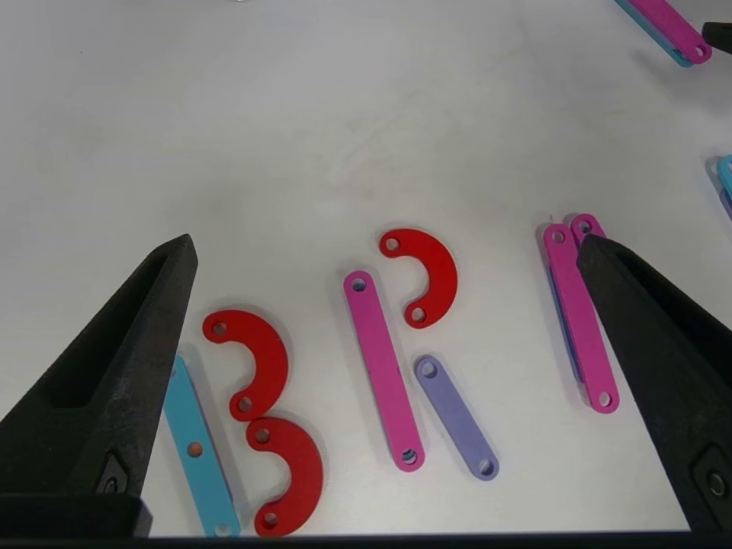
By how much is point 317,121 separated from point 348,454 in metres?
0.227

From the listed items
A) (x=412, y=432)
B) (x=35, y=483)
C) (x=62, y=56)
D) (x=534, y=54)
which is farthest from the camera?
(x=534, y=54)

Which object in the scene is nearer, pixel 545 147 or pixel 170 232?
pixel 170 232

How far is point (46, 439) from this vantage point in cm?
6.9

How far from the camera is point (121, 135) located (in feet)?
1.091

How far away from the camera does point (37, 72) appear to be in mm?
334

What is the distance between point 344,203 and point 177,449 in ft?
0.630

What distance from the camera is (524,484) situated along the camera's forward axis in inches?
12.76

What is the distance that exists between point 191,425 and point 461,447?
0.560ft

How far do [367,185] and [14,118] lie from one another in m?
0.246

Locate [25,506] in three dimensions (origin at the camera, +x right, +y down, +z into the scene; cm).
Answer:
(-4.1, 2.8, 5.8)

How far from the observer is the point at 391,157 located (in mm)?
349

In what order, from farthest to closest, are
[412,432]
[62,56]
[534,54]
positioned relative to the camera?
[534,54], [62,56], [412,432]

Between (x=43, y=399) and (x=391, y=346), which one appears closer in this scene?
(x=43, y=399)

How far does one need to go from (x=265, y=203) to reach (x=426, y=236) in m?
0.112

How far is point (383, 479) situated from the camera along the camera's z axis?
1.032ft

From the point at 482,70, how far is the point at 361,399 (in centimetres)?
25.5

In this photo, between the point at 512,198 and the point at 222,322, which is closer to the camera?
the point at 222,322

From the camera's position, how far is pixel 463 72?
36.7cm

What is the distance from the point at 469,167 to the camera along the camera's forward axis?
354 mm

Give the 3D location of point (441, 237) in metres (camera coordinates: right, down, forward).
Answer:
(0.052, -0.026, 0.344)

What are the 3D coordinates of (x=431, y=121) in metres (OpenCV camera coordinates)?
(0.048, -0.111, 0.357)

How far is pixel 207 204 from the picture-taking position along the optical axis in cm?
33.0
